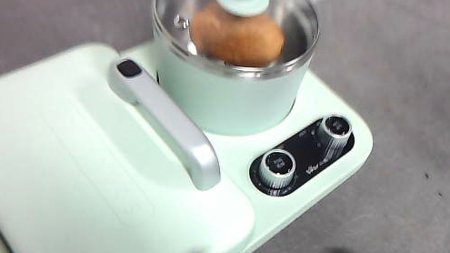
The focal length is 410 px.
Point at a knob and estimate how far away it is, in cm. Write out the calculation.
Location: (276, 163)
Opposite edges: (277, 149), (277, 188)
Apparent size = 188 - 149 = 39 px
Physical size ~ 3.8 cm
Distance from the camera = focal length * physical size / apparent size = 410 * 3.8 / 39 = 39.9 cm
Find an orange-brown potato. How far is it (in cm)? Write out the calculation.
Location: (251, 42)
Opposite edges: (190, 25), (282, 46)
Apparent size = sqrt((282 - 190)**2 + (46 - 25)**2) = 94 px
Physical size ~ 8.9 cm
Distance from the camera = focal length * physical size / apparent size = 410 * 8.9 / 94 = 38.8 cm
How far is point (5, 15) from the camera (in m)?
0.53
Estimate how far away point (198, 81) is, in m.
0.37
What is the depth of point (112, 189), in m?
0.33
